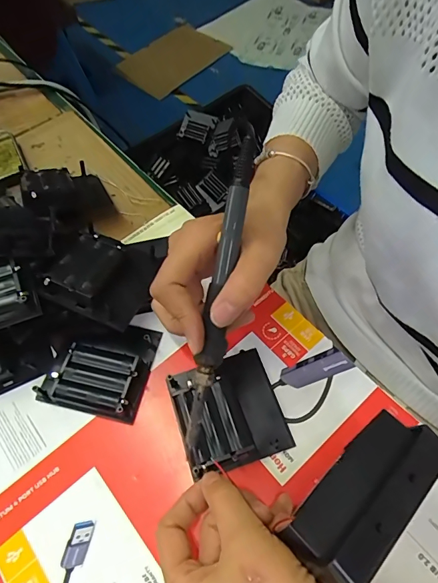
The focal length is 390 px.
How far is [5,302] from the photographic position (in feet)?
0.915

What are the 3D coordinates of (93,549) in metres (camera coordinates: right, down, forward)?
(-0.084, 0.174, 0.261)

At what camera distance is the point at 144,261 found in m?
0.332

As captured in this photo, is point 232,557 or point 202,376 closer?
point 232,557

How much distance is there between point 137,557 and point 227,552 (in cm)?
9.3

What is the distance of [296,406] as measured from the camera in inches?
11.84

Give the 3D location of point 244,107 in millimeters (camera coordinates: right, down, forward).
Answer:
(63, -462, 973)

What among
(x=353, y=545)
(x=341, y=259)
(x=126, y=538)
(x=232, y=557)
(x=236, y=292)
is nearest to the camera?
(x=353, y=545)

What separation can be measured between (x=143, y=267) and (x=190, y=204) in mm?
545

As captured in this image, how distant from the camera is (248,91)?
3.288 ft

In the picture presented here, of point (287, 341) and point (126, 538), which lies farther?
point (287, 341)

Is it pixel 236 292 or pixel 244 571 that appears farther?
pixel 236 292

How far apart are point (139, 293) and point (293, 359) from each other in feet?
0.451

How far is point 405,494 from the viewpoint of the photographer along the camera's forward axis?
18.7cm

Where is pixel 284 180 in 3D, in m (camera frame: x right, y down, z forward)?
(0.054, -0.093, 0.325)

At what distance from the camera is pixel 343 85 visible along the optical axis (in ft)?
1.147

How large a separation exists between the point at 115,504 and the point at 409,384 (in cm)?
26.6

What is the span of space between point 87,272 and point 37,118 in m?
0.286

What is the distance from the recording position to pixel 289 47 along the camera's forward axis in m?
1.840

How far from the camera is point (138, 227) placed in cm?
39.1

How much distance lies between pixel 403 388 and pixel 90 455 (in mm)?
273

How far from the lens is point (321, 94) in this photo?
1.195ft

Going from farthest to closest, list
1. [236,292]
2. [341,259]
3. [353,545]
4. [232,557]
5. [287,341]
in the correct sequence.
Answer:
[341,259] > [287,341] > [236,292] > [232,557] > [353,545]
